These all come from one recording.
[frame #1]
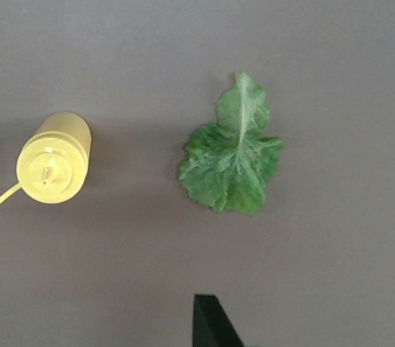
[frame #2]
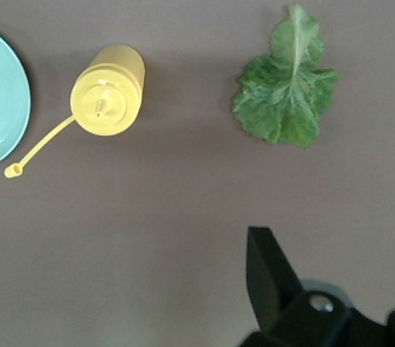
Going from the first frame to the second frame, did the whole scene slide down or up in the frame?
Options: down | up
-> up
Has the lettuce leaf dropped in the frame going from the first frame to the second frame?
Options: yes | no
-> no
